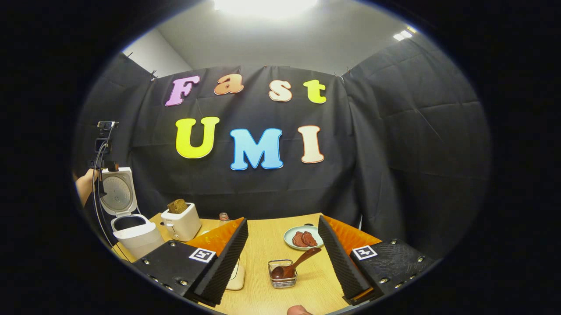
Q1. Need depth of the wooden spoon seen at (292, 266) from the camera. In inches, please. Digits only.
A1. 10.6

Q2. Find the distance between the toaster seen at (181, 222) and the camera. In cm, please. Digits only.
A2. 44.4

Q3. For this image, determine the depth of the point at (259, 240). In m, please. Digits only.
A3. 0.556

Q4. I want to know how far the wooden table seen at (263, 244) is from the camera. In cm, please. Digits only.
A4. 51.9

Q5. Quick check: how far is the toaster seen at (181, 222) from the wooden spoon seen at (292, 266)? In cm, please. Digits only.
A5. 50.4

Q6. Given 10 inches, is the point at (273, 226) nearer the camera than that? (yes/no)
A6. no

